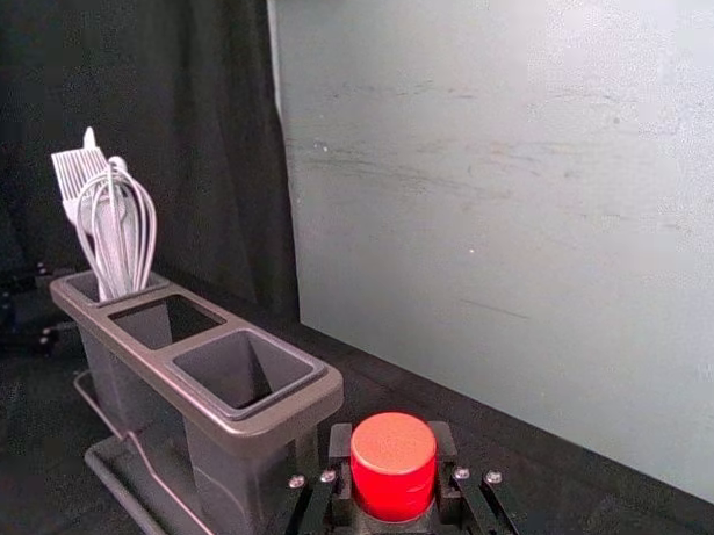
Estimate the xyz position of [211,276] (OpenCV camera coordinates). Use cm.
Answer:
(-31.3, 2.0, 98.6)

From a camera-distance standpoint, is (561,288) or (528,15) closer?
(528,15)

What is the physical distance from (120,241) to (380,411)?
0.278 metres

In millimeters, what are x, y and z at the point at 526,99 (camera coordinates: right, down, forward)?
(231, -229, 620)

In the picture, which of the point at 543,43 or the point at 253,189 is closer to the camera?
the point at 543,43

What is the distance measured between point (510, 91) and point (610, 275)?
288mm

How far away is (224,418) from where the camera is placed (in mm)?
185

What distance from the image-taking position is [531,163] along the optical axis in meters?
0.640

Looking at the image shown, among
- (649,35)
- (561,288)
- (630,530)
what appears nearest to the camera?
(630,530)

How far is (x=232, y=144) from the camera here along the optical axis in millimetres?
911

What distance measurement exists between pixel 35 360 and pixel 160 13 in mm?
608

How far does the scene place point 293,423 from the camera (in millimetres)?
190

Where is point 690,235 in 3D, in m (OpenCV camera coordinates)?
(0.401, -0.039, 0.543)

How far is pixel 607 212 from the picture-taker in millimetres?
595

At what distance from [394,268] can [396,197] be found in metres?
0.135

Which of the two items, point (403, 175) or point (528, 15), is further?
point (403, 175)

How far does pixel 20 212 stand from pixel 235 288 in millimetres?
416

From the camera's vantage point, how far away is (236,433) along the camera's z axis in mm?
178

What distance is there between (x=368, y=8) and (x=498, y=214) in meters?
0.391

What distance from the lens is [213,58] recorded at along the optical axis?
84.8 centimetres

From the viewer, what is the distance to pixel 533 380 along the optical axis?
73.5 cm

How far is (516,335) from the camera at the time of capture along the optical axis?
73.3 centimetres

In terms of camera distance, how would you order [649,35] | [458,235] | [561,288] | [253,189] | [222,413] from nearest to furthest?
[222,413], [649,35], [561,288], [458,235], [253,189]
